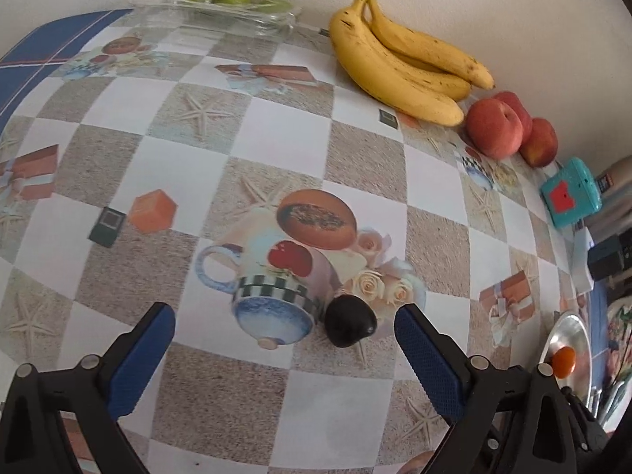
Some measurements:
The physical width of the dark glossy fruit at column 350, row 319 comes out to 2.6 cm.
